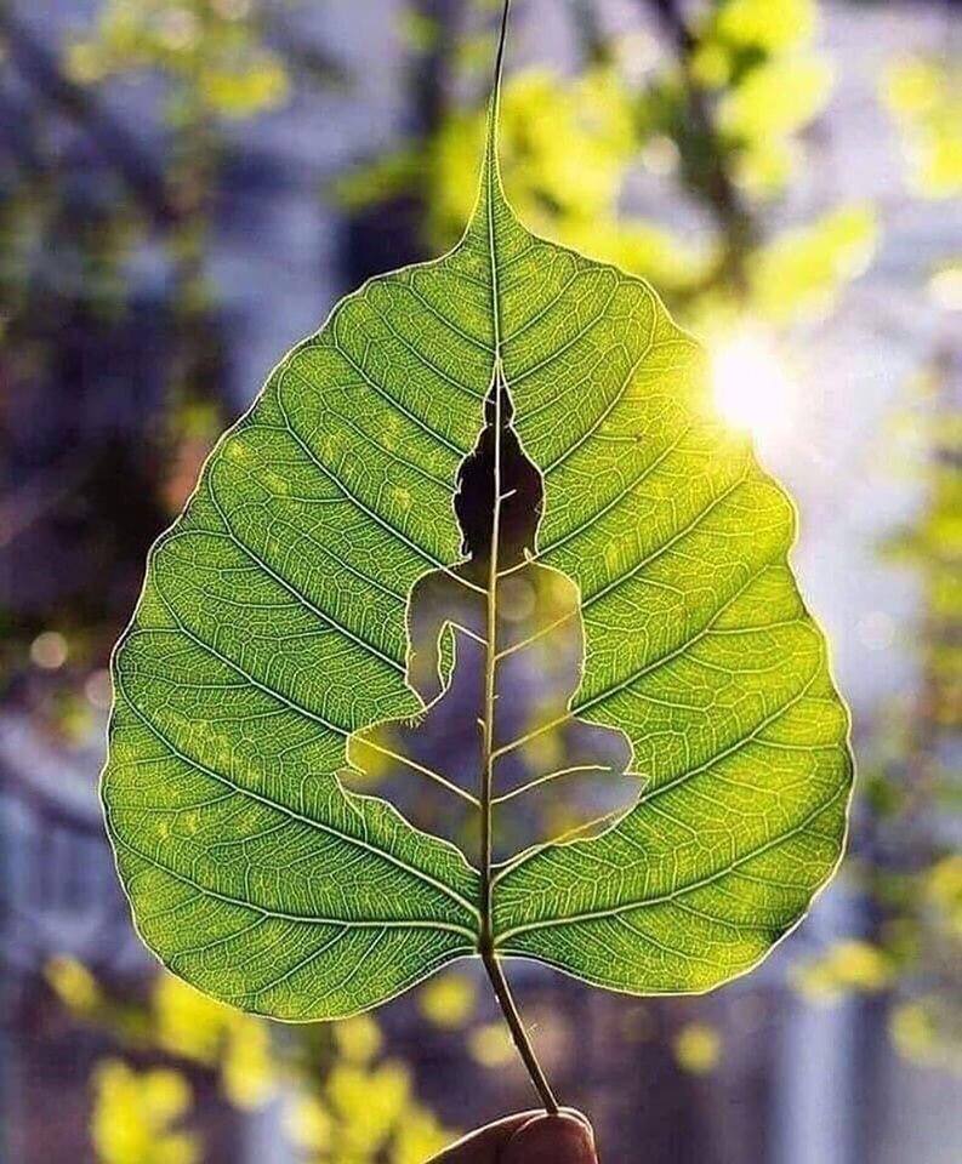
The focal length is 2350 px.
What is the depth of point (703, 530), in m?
0.360
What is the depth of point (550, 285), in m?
0.358
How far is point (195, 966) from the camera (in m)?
0.376
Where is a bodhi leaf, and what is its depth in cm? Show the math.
Location: (336, 651)
Endpoints: (292, 1015), (649, 287)
Apparent size = √((649 - 292)² + (1015 - 287)²) = 811 px
Physical size ≈ 12.6 cm
Depth = focal length · physical size / apparent size = 2350 · 12.6 / 811 = 36.5 cm
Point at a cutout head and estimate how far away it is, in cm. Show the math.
Location: (512, 488)
Endpoints: (497, 376), (500, 560)
Apparent size = √((500 - 497)² + (560 - 376)²) = 184 px
Physical size ≈ 2.9 cm
Depth = focal length · physical size / apparent size = 2350 · 2.9 / 184 = 37.0 cm
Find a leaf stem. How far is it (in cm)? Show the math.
Location: (518, 1030)
Endpoints: (483, 948), (553, 1114)
Apparent size = √((553 - 483)² + (1114 - 948)²) = 180 px
Physical size ≈ 2.9 cm
Depth = focal length · physical size / apparent size = 2350 · 2.9 / 180 = 37.9 cm
